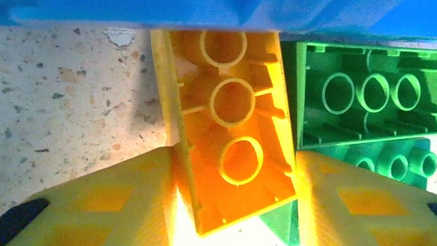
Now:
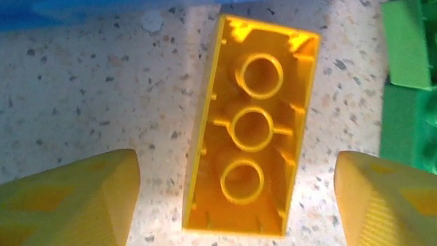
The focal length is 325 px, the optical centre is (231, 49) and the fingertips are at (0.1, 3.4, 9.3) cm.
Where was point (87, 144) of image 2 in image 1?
[14, 176]
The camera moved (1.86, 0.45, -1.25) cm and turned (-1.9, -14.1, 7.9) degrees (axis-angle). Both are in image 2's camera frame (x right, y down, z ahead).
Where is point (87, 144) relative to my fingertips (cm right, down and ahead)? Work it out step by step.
Match in image 1: (14, 176)
Lens distortion: small
With the camera's turn undone = (14, 176) rotated by (1.9, 14.1, -7.9) degrees = (132, 170)
Shift in x = 132 - 87 = 45 px
Pixels from centre = 132 - 231 = -99 px
Depth = (focal length · move right - pixels from centre · move ahead) / shift = (325 · 1.86 - (-99) · (-1.25)) / 45 = (604.5 - 123.75) / 45 = 480.75 / 45 = 10.7 cm
Right of the camera = (x - centre x) · depth / focal length = (87 - 231) · 10.7 / 325 = -4.7 cm
Down from the camera = (y - centre y) · depth / focal length = (144 - 49) · 10.7 / 325 = 3.1 cm
Offset = (right, down, depth) - fingertips = (-4.7, 3.1, 10.7) - (0.1, 3.4, 9.3) = (-4.8, -0.3, 1.4) cm
If I closed now, would that point be between the fingertips? maybe
